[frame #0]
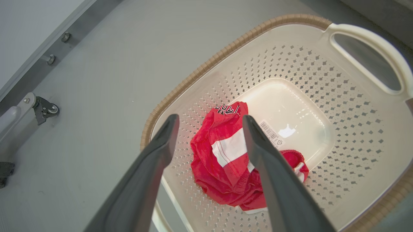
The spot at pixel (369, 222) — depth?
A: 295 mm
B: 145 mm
B
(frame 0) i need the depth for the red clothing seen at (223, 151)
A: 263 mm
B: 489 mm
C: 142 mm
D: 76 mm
A
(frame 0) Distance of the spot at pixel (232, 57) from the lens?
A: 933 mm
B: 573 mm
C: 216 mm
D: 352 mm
C
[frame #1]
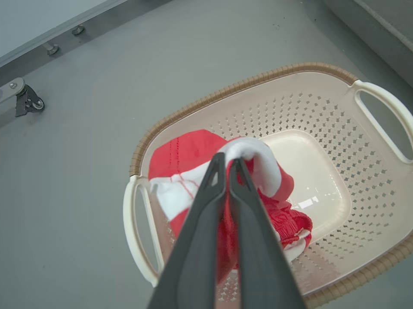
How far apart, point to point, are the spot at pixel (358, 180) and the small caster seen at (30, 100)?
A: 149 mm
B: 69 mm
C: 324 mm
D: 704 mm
D
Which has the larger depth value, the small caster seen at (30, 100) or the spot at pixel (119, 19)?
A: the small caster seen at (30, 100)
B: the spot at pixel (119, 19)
B
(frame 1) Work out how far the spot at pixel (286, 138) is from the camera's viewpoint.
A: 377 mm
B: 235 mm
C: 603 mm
A
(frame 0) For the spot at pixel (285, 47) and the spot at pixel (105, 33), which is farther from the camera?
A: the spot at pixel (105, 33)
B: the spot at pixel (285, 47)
A
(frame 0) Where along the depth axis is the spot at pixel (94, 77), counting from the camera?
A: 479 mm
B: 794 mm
A
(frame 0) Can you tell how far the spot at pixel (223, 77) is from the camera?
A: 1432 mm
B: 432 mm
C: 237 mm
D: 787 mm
C
